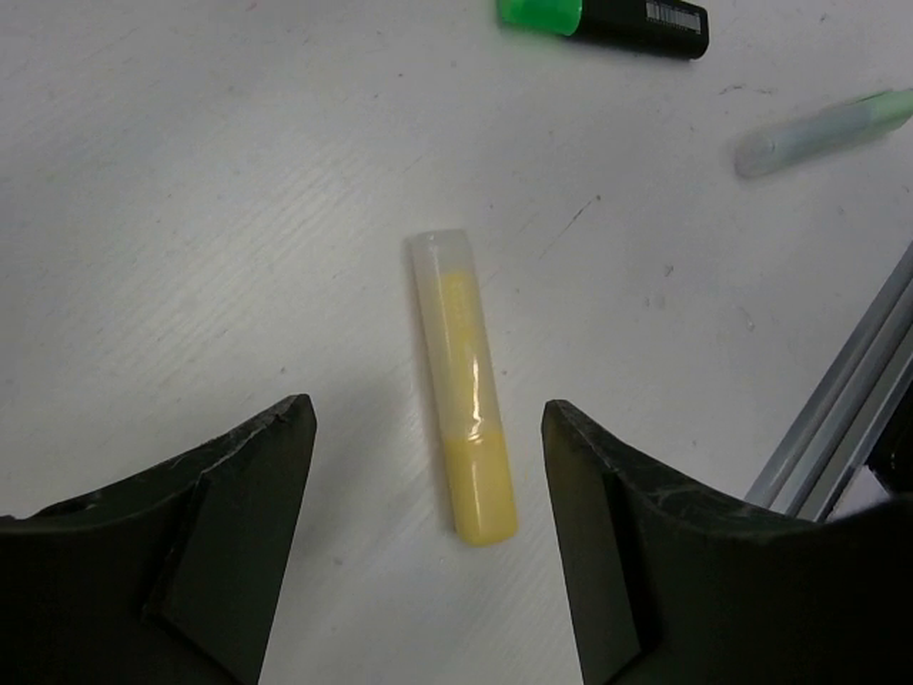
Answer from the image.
### Which direction, right or left, would a robot push the translucent yellow cylindrical marker at x=442, y=256 to get it to the pale green marker at x=853, y=122?
A) right
B) left
A

### To reach the pale green marker at x=853, y=122 in this image, which way should the translucent yellow cylindrical marker at x=442, y=256 go vertically?
A) down
B) up
B

### Will the fingertips go beyond the translucent yellow cylindrical marker at x=442, y=256 if the gripper is pushed forward 0.037 m?
A) Yes
B) No
B

